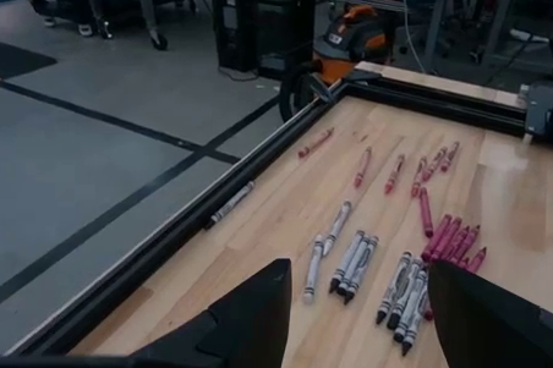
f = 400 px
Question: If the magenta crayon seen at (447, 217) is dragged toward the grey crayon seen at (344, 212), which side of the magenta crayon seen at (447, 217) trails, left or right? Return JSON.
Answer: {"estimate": "right"}

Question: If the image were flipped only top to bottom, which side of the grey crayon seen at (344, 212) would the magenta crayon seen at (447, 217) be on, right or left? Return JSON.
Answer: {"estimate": "right"}

